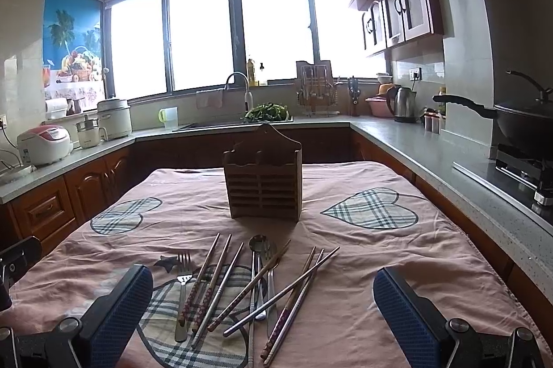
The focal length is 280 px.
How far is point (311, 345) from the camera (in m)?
0.26
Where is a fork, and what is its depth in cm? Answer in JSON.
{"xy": [184, 276], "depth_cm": 39.0}
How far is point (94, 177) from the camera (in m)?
1.34
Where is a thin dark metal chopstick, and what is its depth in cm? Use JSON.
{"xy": [232, 330], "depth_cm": 27.7}
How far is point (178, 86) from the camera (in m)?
2.36
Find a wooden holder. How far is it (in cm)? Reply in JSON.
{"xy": [264, 167], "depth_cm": 52.0}
